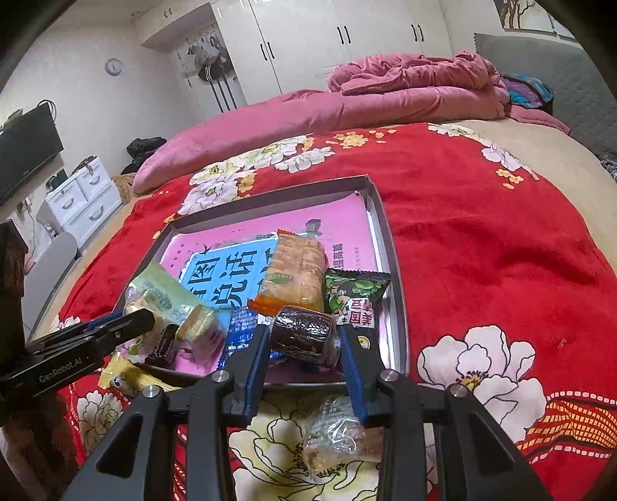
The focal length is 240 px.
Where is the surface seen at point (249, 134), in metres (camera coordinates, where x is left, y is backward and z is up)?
(0.151, -0.549, 0.365)

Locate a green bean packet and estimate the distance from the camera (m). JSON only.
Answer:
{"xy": [354, 294], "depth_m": 0.155}

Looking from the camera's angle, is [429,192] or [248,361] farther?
[429,192]

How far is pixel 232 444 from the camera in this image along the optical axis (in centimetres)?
12.3

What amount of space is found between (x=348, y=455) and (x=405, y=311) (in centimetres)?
8.7

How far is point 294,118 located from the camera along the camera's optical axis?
1.772 ft

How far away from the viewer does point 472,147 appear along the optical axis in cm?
29.0

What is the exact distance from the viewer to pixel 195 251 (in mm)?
296

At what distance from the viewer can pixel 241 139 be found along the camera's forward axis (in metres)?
0.549

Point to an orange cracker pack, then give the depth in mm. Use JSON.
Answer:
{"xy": [294, 273], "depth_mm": 156}

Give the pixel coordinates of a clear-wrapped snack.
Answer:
(336, 436)

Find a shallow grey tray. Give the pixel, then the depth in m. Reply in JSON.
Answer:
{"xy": [392, 269], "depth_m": 0.167}

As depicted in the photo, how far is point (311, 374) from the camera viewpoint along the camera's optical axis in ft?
0.443

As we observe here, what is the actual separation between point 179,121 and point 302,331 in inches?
129.28

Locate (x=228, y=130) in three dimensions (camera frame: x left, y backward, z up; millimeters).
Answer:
(223, -571, 403)

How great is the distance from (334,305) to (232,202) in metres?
0.220

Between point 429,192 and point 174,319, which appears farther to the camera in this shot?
point 429,192

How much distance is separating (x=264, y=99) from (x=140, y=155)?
4.586 ft

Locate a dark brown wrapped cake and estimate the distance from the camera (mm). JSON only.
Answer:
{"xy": [303, 333], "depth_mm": 111}

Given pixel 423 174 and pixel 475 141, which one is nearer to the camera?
pixel 423 174

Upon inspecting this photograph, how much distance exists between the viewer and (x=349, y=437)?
9.1 centimetres

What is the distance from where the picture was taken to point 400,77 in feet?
1.585
